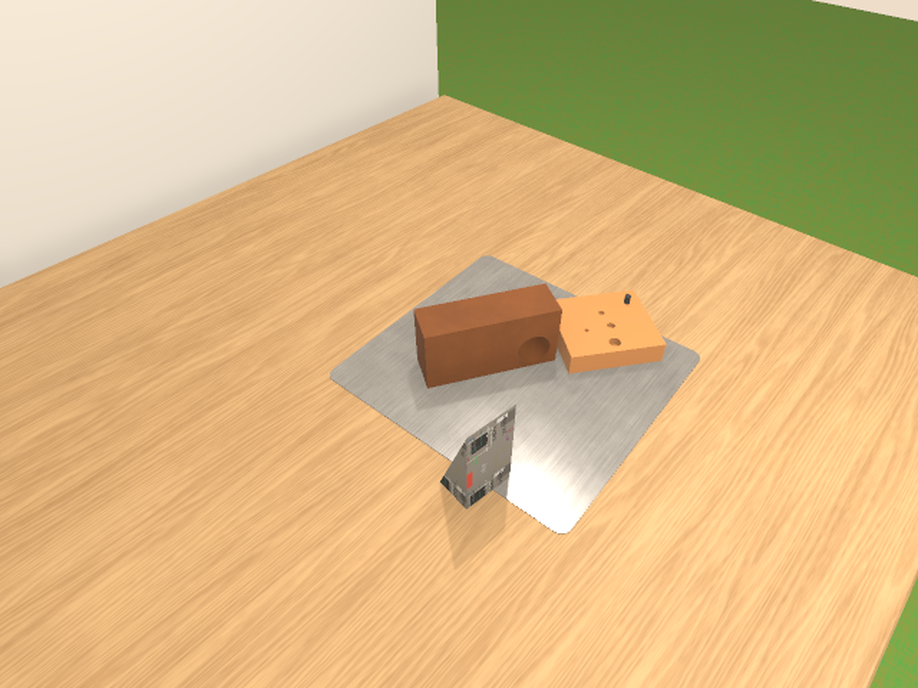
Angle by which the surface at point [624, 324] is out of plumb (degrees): 90°
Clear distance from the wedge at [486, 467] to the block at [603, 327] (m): 0.126 metres
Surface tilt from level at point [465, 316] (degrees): 0°
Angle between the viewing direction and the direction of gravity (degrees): 46°
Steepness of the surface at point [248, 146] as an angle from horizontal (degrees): 90°
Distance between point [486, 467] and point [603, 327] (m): 0.216 metres
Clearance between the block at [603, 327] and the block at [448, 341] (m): 0.008 metres
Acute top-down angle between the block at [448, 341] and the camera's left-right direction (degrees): 16°
